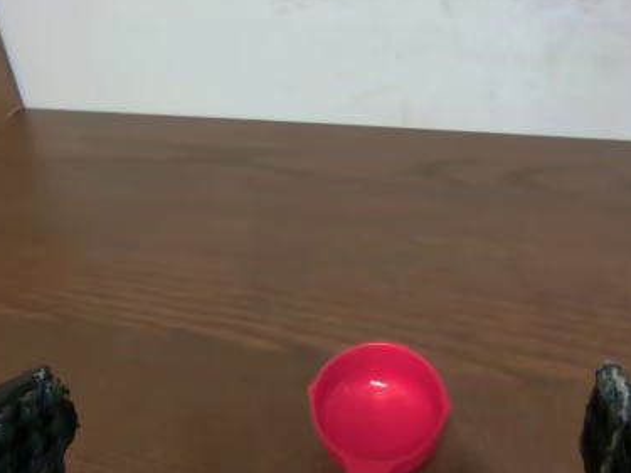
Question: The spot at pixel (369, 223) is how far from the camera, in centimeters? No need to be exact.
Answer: 45 cm.

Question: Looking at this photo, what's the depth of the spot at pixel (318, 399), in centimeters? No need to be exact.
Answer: 27 cm.

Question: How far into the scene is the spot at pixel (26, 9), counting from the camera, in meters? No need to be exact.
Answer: 0.63 m.

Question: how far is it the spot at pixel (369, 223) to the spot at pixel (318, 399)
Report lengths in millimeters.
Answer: 202 mm.

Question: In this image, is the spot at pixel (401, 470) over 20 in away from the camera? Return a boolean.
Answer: False

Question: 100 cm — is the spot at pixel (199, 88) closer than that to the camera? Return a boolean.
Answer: True

